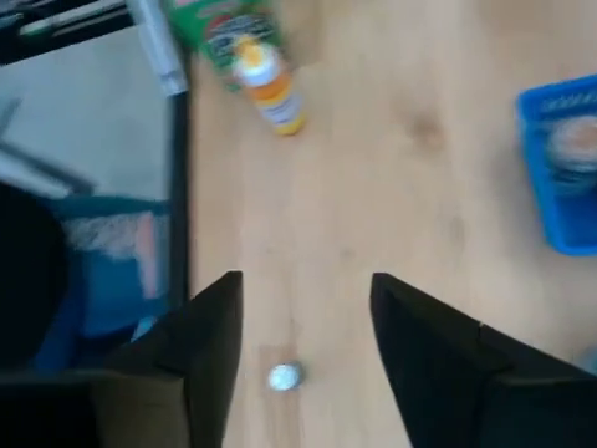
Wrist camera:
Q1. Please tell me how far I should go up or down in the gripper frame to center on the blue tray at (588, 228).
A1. It's 5.0 centimetres down in the gripper's frame.

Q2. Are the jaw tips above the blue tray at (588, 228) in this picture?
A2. No.

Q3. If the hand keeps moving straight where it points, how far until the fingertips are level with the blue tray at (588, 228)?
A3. Around 17.3 centimetres to go.

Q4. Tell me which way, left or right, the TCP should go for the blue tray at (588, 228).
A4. The blue tray at (588, 228)? right.

